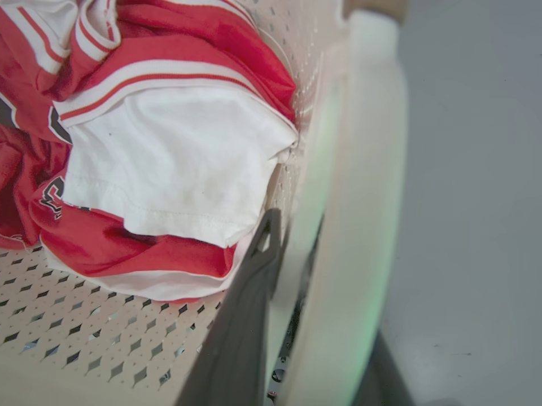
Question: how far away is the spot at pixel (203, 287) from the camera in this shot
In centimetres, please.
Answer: That's 20.2 centimetres.

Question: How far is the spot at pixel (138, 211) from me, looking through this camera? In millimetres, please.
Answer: It's roughly 186 millimetres from the lens.

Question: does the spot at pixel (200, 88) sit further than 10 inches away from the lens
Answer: No

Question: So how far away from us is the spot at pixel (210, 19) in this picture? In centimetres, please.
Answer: The camera is 16.8 centimetres from the spot at pixel (210, 19).

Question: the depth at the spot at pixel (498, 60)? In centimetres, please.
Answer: Somewhere near 18.4 centimetres.

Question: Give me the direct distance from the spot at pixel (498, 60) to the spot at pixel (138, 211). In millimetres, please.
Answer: About 269 millimetres, straight-line.

